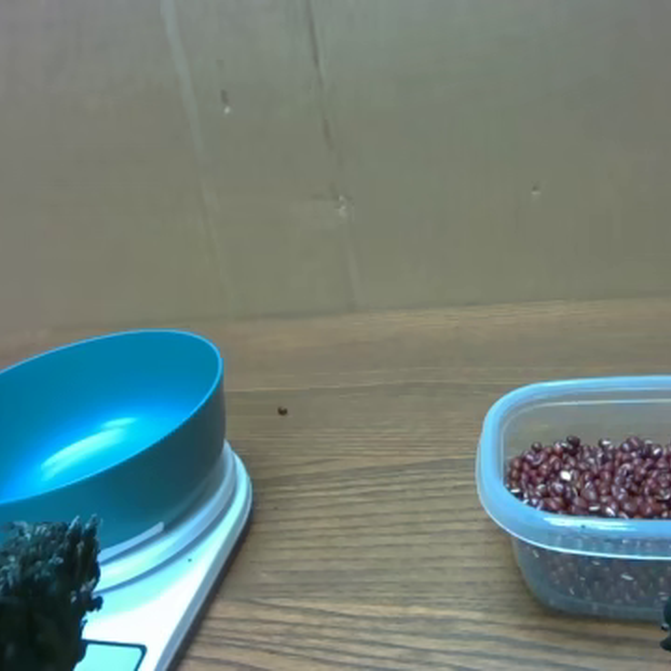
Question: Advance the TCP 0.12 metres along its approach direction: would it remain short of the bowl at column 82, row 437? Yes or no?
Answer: yes

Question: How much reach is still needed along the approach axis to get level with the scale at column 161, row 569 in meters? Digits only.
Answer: 0.160

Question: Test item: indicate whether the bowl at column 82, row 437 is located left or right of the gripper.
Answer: left

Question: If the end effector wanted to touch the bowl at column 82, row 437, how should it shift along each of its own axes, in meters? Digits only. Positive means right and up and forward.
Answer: [-0.206, -0.156, 0.258]

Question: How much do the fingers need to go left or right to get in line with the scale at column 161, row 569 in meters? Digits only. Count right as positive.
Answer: -0.122

